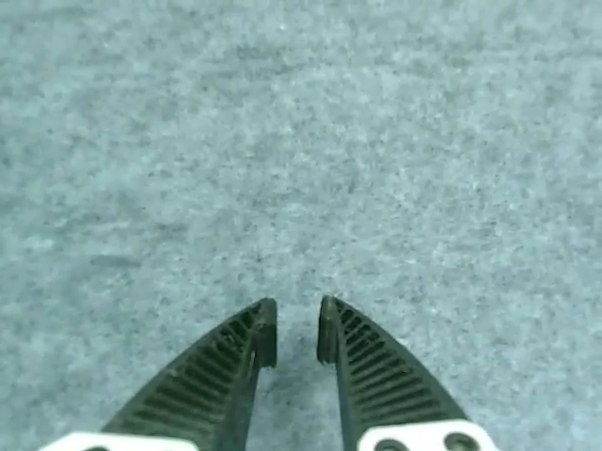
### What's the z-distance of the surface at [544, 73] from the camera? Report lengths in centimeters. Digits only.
19.6

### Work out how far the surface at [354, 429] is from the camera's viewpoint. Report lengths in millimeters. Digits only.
81

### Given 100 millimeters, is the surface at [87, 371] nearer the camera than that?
No.

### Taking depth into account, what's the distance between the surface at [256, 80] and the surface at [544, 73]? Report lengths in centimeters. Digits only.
13.1

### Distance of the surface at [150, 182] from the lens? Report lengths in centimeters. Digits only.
17.9

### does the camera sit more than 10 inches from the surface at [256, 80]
No.

